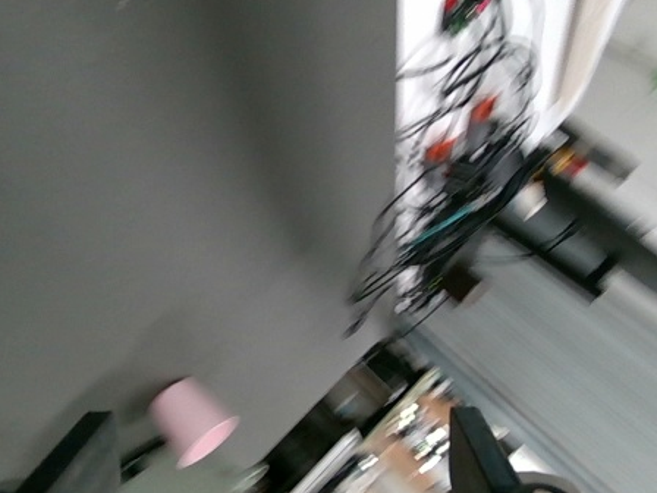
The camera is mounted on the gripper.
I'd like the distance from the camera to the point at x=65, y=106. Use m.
0.348 m.

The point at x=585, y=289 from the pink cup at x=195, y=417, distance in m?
0.716 m.

